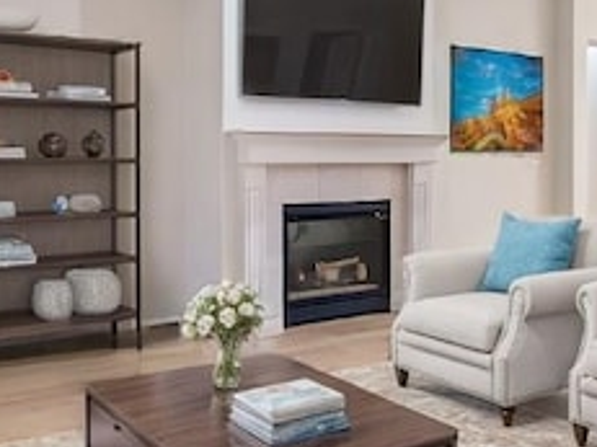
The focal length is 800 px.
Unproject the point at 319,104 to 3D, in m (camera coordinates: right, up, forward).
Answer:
(0.14, 0.80, 5.28)

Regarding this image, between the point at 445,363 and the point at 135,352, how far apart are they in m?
1.90

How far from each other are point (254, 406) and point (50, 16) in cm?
337

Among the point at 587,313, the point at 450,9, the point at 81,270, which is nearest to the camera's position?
the point at 587,313

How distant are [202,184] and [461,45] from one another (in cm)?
276

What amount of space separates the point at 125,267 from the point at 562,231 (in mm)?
2698

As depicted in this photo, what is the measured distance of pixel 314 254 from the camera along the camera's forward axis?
18.2ft

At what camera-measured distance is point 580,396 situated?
10.1 feet

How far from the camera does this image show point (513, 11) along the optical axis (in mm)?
6869

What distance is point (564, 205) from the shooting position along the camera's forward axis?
710 cm

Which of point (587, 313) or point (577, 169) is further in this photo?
point (577, 169)

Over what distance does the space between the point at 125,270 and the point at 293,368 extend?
8.32ft

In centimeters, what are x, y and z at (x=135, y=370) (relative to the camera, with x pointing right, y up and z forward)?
(-85, -76, 427)

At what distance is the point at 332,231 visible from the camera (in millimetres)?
5615

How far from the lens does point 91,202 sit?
4.72 metres

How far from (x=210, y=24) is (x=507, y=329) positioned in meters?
2.65

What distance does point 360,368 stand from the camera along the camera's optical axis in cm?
429

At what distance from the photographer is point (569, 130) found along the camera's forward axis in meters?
7.03

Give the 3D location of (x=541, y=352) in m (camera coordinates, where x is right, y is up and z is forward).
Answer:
(1.03, -0.54, 3.39)

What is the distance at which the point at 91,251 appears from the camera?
16.2ft

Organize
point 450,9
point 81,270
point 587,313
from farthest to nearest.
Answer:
point 450,9
point 81,270
point 587,313

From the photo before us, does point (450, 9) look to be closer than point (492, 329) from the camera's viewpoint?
No

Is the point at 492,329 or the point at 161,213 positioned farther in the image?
the point at 161,213
